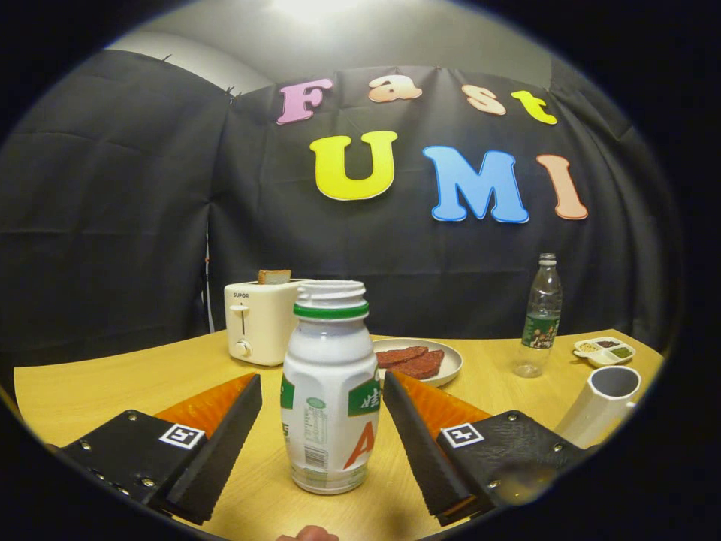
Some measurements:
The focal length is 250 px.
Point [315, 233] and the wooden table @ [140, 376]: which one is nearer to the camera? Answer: Looks like the wooden table @ [140, 376].
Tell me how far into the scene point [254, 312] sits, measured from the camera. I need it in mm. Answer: Roughly 361 mm from the viewpoint.
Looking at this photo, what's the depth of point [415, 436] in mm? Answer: It's roughly 80 mm from the lens.
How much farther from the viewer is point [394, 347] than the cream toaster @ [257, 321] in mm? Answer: By about 97 mm.
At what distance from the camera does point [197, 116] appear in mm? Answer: It's roughly 675 mm from the lens.
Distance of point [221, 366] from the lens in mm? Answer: The camera is 347 mm from point [221, 366].
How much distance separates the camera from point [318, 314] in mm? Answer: I'd estimate 113 mm.
